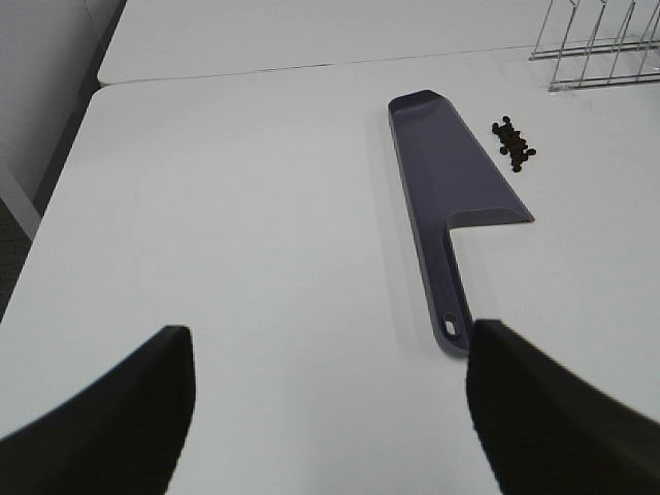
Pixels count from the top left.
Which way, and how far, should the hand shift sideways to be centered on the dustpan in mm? right by 129 mm
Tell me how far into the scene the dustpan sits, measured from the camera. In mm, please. 494 mm
